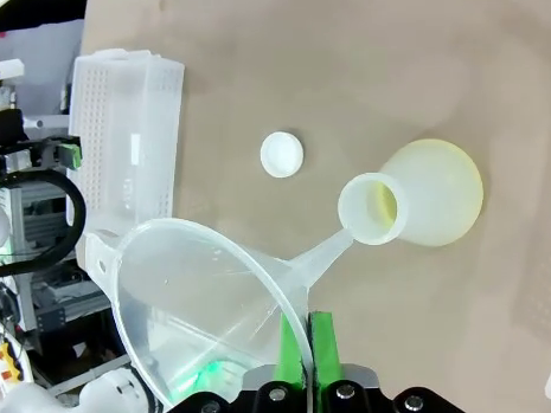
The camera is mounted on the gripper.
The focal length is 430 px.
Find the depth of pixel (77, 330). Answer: 229.0 centimeters from the camera.
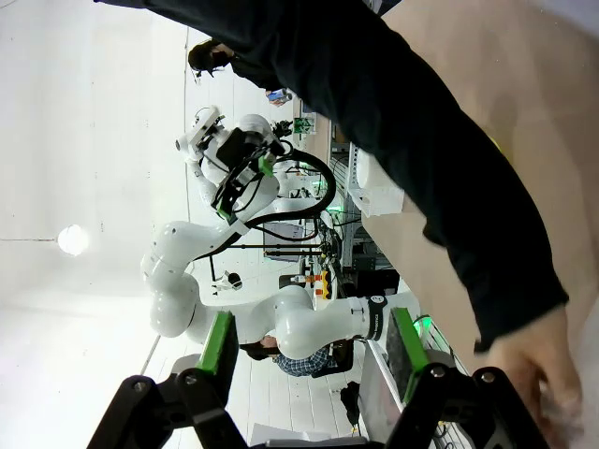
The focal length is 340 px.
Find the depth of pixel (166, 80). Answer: 380.9 centimeters from the camera.
